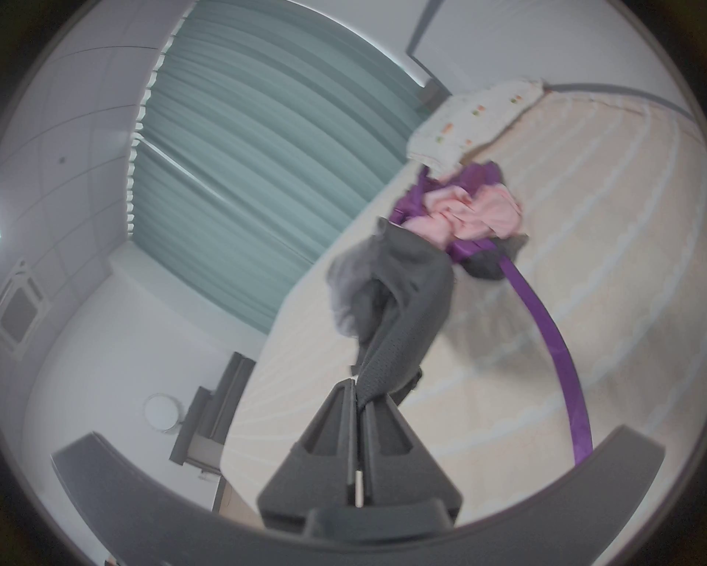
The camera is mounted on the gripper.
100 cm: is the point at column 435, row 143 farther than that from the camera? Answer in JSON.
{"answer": false}
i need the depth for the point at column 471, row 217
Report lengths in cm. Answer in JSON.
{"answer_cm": 27.1}
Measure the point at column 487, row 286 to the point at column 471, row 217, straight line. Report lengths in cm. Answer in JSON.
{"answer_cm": 11.8}
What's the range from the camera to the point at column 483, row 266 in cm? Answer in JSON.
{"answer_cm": 24.7}
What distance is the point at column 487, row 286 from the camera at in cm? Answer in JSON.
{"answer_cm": 23.6}
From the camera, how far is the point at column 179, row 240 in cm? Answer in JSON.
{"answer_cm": 176.9}
